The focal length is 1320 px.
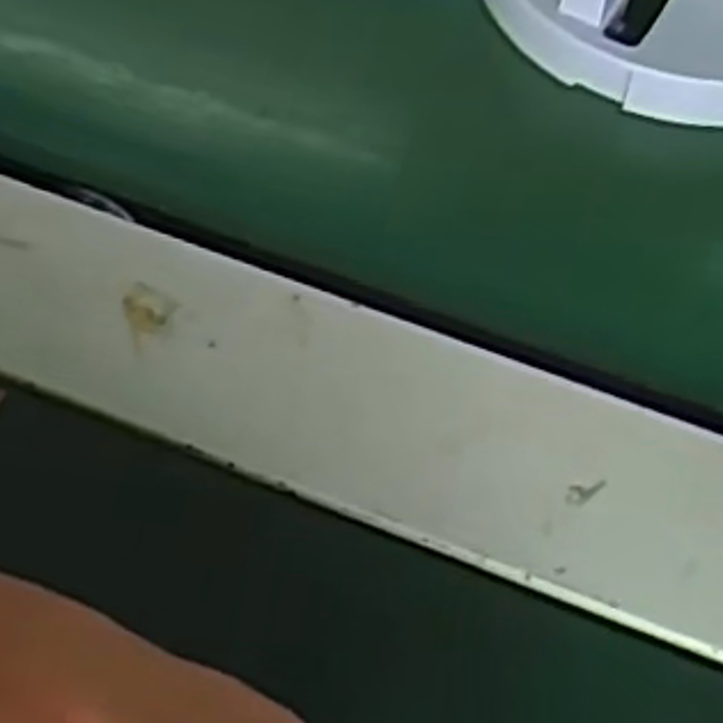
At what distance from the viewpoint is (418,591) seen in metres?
0.230

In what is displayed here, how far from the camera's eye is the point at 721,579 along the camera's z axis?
227 millimetres

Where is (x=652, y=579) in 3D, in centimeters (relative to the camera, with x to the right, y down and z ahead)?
(5.0, 3.7, 22.8)

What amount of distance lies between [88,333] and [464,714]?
9.8 centimetres

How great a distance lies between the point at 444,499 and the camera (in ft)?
0.762

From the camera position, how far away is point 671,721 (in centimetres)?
22.0

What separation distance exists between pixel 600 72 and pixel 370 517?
0.363 feet

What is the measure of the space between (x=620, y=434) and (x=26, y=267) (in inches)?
4.66

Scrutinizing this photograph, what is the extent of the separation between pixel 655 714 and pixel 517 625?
1.04 inches

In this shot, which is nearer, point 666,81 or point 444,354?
point 444,354

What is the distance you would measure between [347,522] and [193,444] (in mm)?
31

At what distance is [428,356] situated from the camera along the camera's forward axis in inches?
9.75

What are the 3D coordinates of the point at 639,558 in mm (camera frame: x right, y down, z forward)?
(48, 34, 229)

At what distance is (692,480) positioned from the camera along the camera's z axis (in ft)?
0.769

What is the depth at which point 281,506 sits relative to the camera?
23.6 cm

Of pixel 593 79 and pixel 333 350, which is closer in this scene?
pixel 333 350

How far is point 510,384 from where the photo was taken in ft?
0.806

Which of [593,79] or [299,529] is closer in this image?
[299,529]

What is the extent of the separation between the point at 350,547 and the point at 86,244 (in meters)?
0.081

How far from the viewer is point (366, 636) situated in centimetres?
22.8

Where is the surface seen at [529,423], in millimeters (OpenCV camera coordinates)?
(30, 11, 240)
